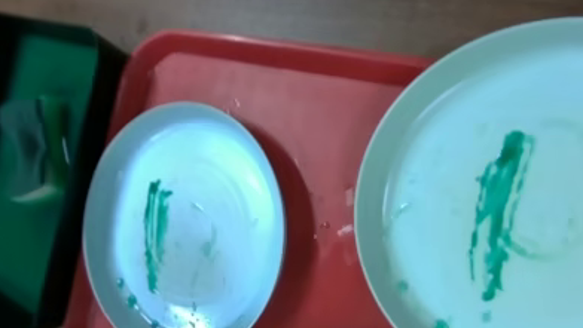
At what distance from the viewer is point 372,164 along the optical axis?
0.275 metres

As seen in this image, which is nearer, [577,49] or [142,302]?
[577,49]

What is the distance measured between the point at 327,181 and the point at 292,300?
82 mm

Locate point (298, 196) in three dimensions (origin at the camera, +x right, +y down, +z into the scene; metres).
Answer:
(0.004, 0.022, 0.321)

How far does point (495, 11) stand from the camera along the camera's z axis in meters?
0.283

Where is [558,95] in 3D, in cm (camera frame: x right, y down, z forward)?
(13.1, -3.3, 24.3)

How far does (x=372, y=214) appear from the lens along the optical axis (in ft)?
0.909

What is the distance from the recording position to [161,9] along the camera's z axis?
1.328 feet

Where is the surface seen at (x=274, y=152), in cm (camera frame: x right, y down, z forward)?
(-1.2, -0.8, 33.4)

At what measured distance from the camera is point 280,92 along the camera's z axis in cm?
33.8

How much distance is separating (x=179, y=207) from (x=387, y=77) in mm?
179

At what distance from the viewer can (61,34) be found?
0.443 metres

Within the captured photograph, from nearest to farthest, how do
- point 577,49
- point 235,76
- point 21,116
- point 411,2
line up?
point 577,49 < point 411,2 < point 235,76 < point 21,116

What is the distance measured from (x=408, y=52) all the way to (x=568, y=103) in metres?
0.097

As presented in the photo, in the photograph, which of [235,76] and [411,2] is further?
[235,76]

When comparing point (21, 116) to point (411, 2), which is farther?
point (21, 116)

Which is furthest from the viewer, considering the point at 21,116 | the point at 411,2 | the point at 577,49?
the point at 21,116

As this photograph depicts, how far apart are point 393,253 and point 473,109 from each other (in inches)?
3.55

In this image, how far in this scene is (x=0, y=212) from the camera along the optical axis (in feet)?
1.530

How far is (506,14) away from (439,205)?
11.4 cm

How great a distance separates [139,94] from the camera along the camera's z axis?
15.52 inches

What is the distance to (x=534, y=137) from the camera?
0.248 metres
